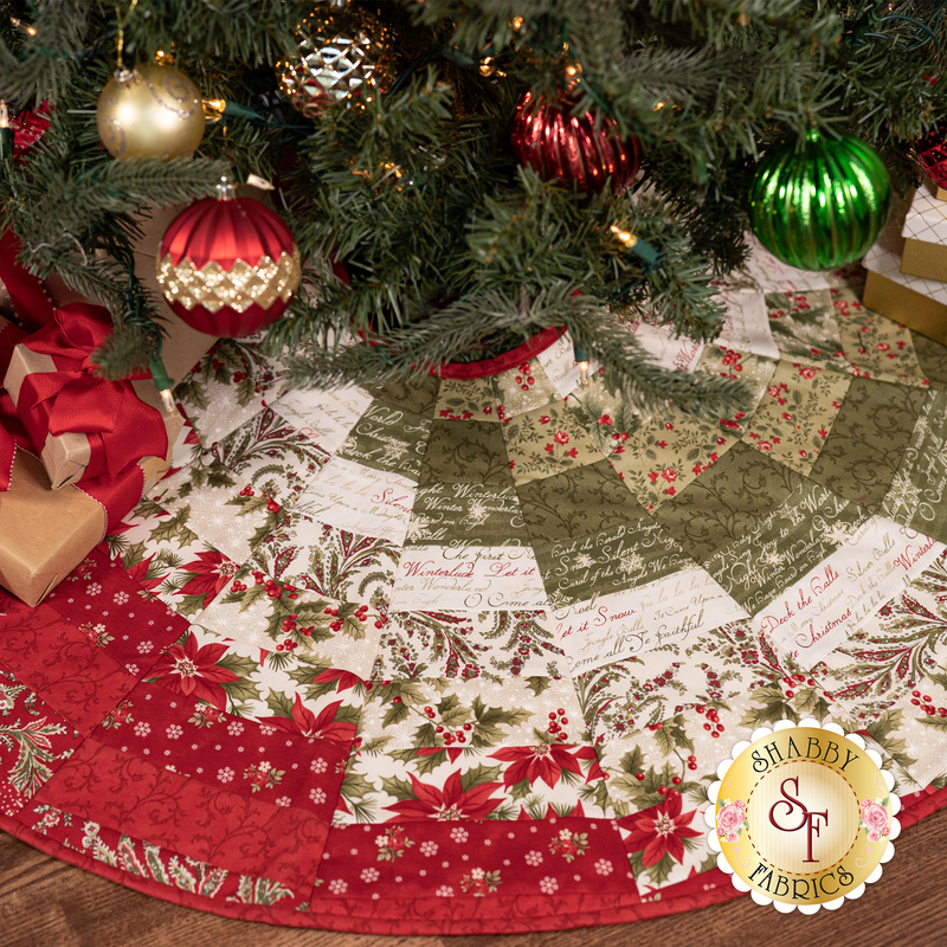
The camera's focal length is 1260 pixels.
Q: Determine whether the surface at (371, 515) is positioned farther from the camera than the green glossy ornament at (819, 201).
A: yes
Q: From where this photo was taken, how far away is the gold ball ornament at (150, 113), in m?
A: 0.85 m
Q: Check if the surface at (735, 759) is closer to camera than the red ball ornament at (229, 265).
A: no
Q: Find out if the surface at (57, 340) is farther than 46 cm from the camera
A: yes
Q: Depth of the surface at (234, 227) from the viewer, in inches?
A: 34 in
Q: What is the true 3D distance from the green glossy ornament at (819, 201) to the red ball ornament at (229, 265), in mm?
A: 414 mm
